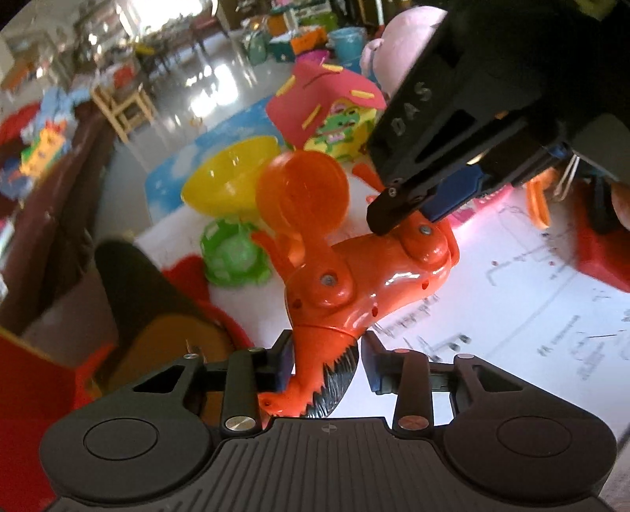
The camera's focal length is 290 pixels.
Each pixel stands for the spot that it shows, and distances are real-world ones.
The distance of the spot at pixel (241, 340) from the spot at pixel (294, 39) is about 85.1 in.
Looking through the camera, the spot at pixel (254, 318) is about 8.2 in away.
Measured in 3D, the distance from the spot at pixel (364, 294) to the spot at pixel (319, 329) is 1.1 in.
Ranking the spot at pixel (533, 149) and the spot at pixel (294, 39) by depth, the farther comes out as the spot at pixel (294, 39).
